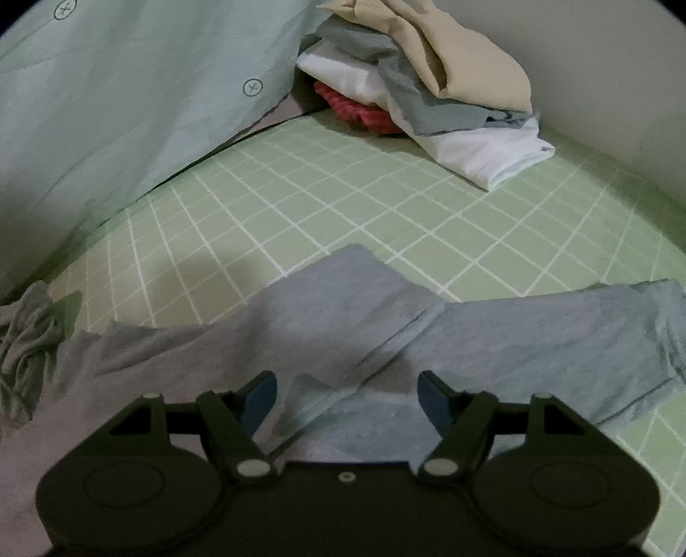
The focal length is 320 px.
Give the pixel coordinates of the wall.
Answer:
(600, 64)

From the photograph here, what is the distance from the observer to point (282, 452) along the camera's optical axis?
0.159 m

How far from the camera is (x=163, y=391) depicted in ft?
0.619

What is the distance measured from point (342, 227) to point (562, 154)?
32.8 centimetres

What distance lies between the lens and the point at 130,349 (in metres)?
0.215

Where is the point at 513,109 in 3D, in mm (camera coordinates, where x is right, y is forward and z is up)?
(200, 304, 230)

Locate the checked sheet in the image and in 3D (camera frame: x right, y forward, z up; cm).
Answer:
[365,206], at (1.5, 28.6, 8.4)

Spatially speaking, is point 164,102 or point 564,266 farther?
point 164,102

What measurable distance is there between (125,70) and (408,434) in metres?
0.440

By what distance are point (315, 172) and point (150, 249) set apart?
0.198 metres

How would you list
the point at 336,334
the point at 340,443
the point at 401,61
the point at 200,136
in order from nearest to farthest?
the point at 340,443 → the point at 336,334 → the point at 401,61 → the point at 200,136

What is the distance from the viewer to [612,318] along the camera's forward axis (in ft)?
0.594

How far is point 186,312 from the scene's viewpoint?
9.09 inches

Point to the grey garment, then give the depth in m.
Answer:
[515,339], 0.186 m

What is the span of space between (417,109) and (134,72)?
324mm

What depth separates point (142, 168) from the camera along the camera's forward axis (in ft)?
1.120

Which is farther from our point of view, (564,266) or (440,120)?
(440,120)

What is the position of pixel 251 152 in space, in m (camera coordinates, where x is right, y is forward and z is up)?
(-0.133, 0.399, 0.202)

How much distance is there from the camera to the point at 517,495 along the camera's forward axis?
0.043 m

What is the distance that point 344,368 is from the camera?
0.189 metres
